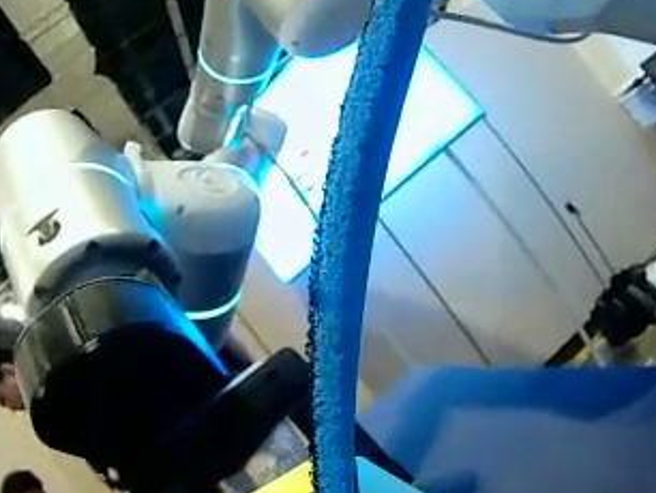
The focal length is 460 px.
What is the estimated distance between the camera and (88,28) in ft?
12.07

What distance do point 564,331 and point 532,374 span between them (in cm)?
190.0

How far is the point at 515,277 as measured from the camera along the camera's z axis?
214.2 centimetres

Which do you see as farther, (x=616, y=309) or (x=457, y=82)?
(x=616, y=309)

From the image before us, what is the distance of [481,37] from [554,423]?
2474 mm

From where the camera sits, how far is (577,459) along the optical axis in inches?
10.89

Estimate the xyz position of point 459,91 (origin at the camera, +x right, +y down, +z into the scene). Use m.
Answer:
(0.445, -0.540, 1.448)

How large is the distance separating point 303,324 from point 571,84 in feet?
6.59

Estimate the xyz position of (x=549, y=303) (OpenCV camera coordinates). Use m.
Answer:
(1.135, 0.274, 2.114)

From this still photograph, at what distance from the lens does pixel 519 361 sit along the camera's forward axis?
2.10 metres

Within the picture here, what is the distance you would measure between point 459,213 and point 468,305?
461 mm

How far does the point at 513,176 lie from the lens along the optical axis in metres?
2.23

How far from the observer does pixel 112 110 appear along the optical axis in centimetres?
460.1

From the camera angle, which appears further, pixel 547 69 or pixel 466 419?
pixel 547 69

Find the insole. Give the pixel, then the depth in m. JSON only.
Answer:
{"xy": [354, 254], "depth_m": 0.071}

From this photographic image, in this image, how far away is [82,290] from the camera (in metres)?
0.14

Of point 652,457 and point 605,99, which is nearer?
point 652,457

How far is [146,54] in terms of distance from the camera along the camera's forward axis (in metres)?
4.40
